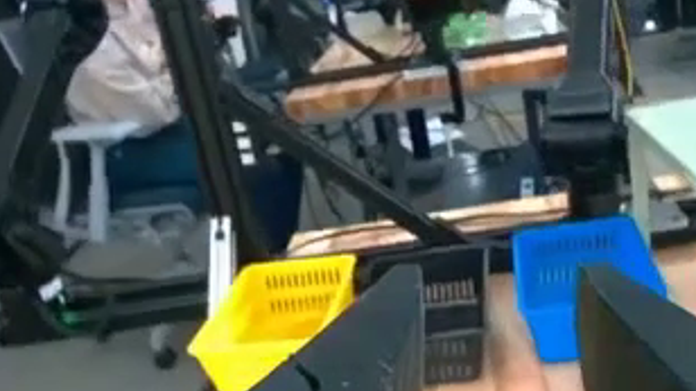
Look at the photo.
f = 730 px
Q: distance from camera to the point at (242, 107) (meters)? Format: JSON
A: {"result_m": 0.71}
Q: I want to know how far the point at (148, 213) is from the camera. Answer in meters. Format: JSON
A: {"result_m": 2.34}
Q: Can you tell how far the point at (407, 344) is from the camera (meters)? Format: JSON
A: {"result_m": 0.08}
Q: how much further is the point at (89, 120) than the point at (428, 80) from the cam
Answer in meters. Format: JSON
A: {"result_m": 0.60}
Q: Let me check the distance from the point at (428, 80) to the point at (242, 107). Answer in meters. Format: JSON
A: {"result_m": 1.01}
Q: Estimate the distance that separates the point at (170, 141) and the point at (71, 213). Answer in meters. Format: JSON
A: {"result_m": 0.39}
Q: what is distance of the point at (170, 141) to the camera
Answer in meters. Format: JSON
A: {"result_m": 2.31}
